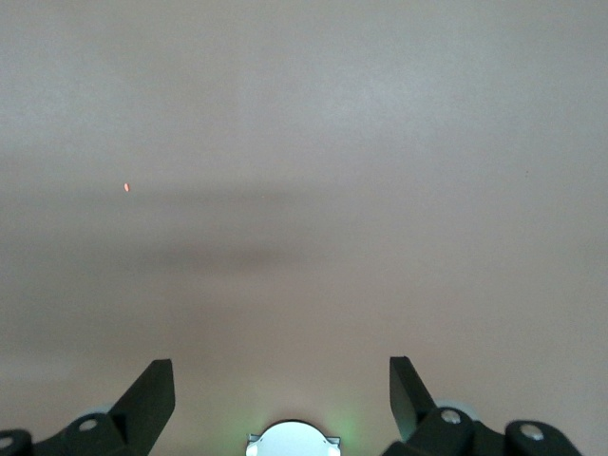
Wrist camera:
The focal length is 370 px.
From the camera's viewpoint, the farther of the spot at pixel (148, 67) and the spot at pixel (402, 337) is the spot at pixel (402, 337).
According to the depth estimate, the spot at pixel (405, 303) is 66.1 cm from the camera.
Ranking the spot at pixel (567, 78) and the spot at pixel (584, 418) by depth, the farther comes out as the spot at pixel (584, 418).
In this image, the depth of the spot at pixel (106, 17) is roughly 55.9 cm.
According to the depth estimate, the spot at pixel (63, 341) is 70.6 cm from the camera.
